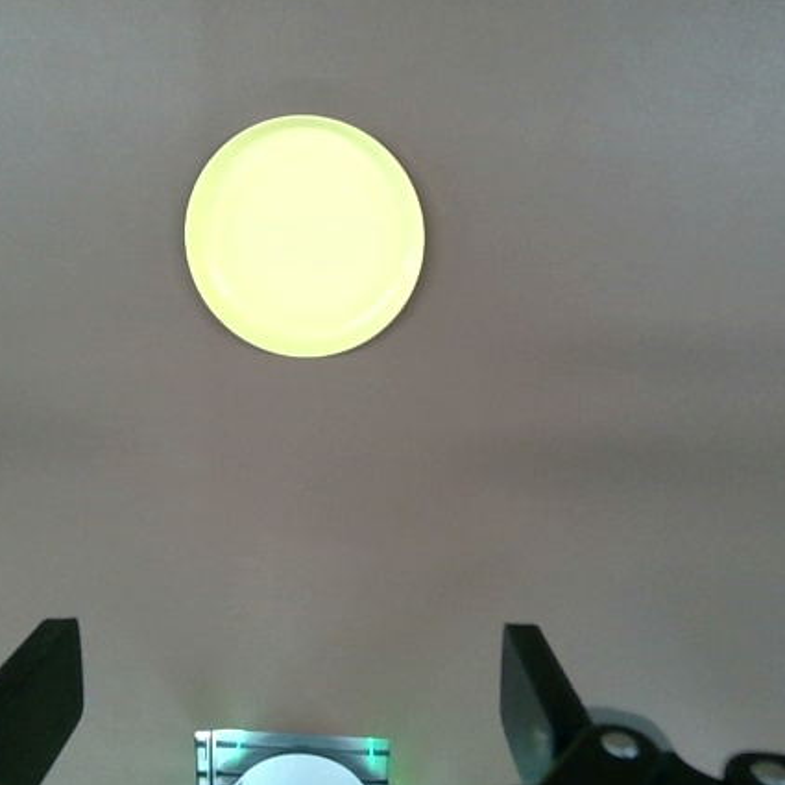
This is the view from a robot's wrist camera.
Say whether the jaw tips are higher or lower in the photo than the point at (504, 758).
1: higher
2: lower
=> 1: higher
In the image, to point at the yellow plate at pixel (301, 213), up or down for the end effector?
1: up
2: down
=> 1: up
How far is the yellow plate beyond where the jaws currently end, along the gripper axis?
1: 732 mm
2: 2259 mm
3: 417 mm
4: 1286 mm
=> 3: 417 mm
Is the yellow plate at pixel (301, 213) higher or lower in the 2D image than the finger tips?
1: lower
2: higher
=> 2: higher
